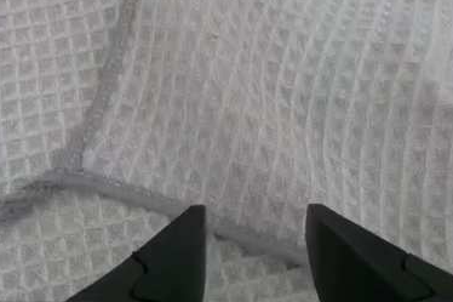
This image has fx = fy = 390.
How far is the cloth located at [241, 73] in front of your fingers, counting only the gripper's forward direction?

42 millimeters ahead.

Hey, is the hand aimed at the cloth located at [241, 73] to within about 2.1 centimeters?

No

